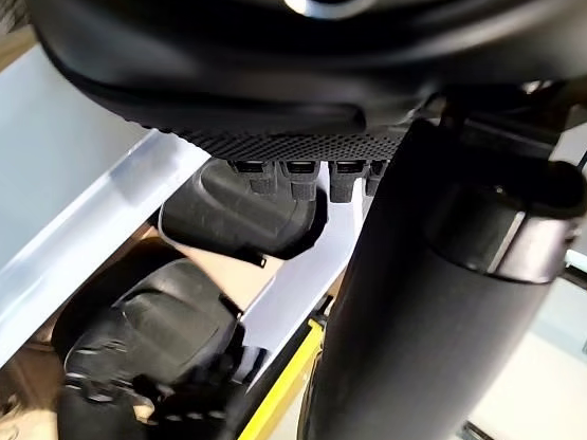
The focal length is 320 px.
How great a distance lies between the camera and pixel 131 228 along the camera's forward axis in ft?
0.649

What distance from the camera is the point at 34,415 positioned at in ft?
0.863

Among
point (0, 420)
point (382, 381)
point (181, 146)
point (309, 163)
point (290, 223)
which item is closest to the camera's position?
point (382, 381)

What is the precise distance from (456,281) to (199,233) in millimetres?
315

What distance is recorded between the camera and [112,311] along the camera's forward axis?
0.974 ft

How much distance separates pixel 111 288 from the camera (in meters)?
0.301

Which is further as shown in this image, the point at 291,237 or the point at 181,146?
the point at 291,237

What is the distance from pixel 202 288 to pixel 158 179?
200 mm

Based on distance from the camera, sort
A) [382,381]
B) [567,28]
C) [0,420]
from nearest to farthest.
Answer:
[567,28]
[382,381]
[0,420]

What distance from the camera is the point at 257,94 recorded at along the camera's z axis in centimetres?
5.7

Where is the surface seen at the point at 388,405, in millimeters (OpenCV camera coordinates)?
(21, 40, 67)

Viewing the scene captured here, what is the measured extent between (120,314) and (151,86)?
0.299 m

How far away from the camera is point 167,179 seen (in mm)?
205

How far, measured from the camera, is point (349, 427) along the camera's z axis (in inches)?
2.95

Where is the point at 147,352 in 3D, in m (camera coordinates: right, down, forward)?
(-0.148, 0.136, 0.343)

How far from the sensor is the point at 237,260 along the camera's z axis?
404 millimetres

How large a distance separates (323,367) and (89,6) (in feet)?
0.272

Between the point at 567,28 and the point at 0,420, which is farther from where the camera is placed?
the point at 0,420

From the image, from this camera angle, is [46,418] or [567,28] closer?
[567,28]

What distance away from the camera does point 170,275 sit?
333 mm

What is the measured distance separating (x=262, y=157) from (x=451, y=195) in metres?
0.058

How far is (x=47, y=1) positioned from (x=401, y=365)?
0.084 metres

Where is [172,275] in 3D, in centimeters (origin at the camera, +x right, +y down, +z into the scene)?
(-12.0, 5.6, 33.4)
